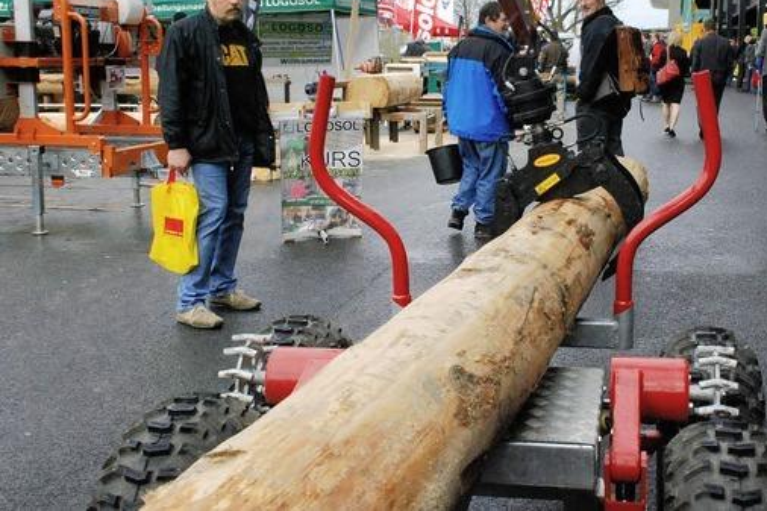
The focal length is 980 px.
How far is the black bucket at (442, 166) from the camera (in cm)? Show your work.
Opposite edges: (441, 145), (450, 184)
Physical size ≈ 21.5 cm
Apparent size = √((450 - 441)² + (184 - 145)²) = 40 px
Depth = focal length × physical size / apparent size = 980 × 21.5 / 40 = 526.8 cm
